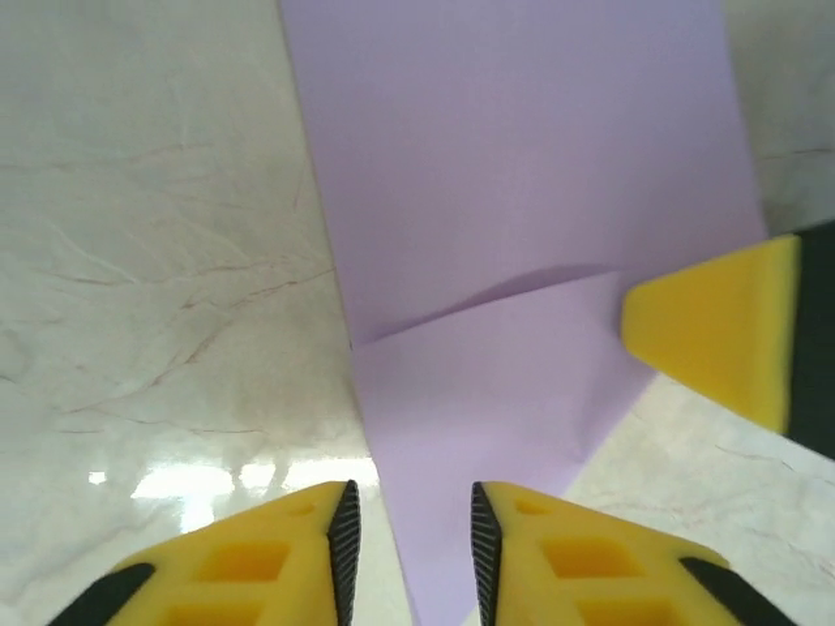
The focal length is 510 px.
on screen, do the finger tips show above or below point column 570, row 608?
above
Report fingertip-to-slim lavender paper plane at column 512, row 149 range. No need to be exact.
83mm
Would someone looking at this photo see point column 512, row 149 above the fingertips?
yes
